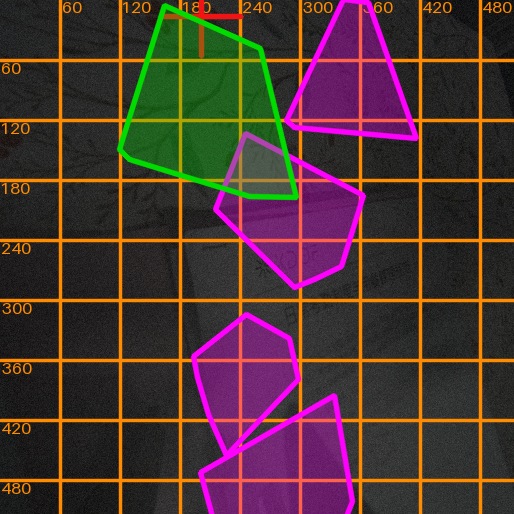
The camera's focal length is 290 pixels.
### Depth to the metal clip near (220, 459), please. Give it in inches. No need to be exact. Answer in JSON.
{"value_in": 4}

